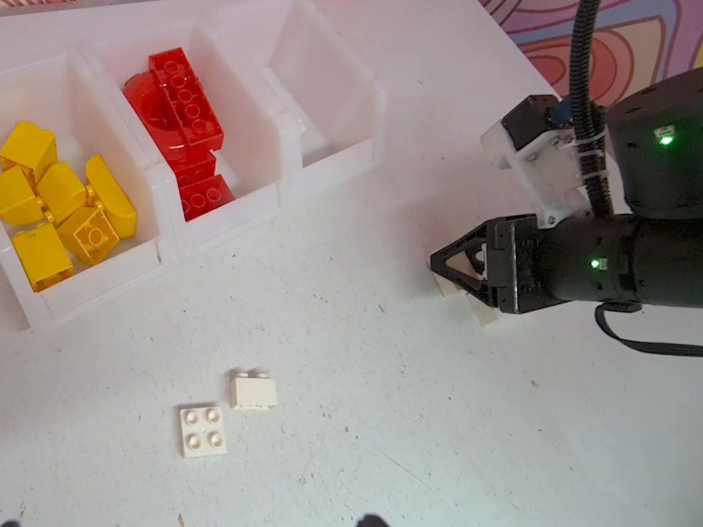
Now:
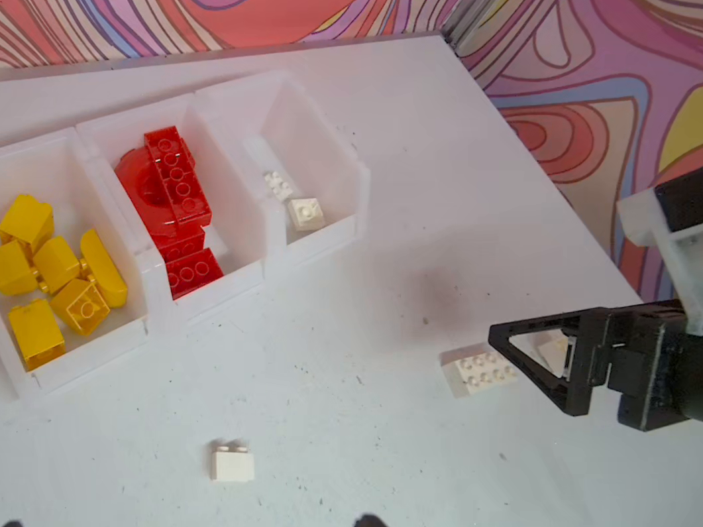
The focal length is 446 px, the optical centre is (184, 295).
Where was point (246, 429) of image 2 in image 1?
[266, 357]
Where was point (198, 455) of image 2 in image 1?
[216, 383]
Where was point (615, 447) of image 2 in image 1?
[651, 374]
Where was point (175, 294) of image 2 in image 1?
[188, 217]
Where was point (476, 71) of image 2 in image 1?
[491, 7]
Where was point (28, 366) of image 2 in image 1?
[37, 288]
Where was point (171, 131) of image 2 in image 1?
[178, 53]
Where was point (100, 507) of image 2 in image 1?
[116, 436]
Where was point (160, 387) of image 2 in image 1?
[174, 317]
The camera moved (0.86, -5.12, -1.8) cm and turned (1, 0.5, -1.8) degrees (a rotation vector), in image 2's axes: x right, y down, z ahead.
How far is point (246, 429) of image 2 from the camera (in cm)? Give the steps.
Same point in image 1: (266, 357)
Lens distortion: small, but non-square pixels can throw off triangulation
Depth ≈ 38.6 cm
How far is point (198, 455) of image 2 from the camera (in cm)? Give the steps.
Same point in image 1: (216, 383)
Lens distortion: small, but non-square pixels can throw off triangulation
Depth ≈ 36.9 cm
